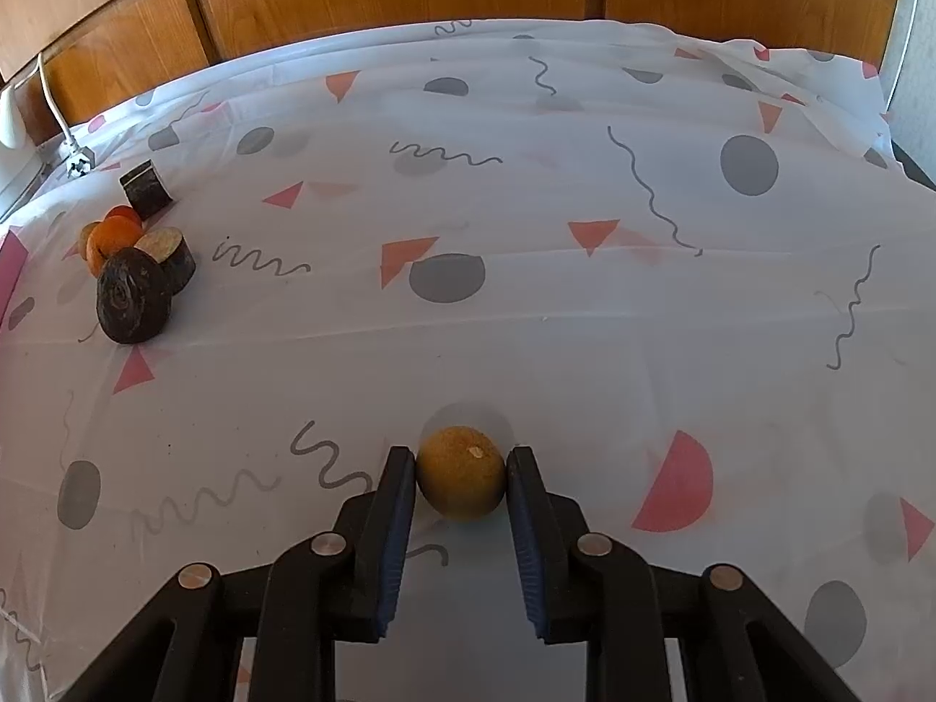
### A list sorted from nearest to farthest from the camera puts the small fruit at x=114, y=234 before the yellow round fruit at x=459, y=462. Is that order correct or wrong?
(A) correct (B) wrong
B

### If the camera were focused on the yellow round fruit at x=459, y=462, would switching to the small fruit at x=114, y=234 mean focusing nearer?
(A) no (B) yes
A

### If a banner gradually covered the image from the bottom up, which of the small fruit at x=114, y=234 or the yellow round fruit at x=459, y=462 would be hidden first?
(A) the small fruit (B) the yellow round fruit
B

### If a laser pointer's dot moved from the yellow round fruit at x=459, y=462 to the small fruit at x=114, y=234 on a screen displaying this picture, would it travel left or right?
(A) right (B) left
B

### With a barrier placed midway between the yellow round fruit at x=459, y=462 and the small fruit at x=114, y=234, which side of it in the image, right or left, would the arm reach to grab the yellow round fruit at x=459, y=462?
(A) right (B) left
A

